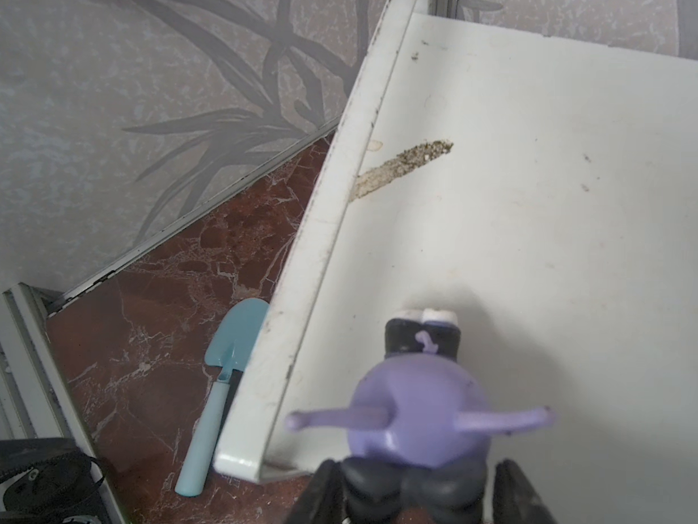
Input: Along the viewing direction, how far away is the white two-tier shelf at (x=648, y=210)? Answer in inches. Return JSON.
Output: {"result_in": 5.2}
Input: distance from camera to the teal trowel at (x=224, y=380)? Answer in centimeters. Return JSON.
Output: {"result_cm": 45.7}
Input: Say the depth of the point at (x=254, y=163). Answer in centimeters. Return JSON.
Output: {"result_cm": 65.9}
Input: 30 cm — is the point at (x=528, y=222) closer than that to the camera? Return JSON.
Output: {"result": true}
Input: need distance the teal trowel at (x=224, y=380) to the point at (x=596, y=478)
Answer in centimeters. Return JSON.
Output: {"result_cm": 41.5}
